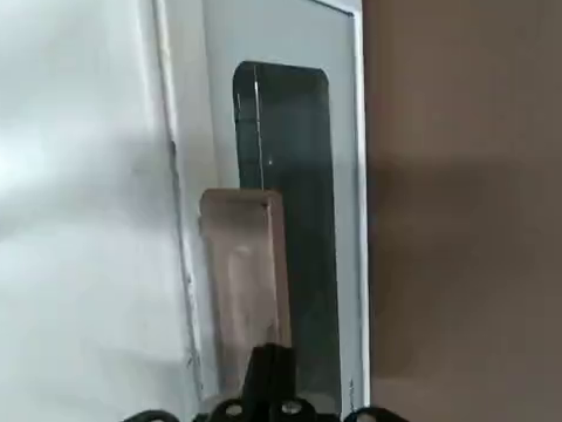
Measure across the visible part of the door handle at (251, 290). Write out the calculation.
True span ≈ 2.6 cm
Endpoints: (212, 293), (287, 288)
Apparent span = √((287 - 212)² + (293 - 288)²) = 75 px
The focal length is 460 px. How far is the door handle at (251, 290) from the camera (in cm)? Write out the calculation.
Depth = focal length × true span / apparent span = 460 × 2.6 / 75 = 15.9 cm
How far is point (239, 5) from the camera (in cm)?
17.6
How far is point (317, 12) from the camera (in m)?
0.233
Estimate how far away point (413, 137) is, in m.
0.294
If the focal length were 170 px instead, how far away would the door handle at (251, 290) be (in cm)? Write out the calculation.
Depth = focal length × true span / apparent span = 170 × 2.6 / 75 = 5.9 cm
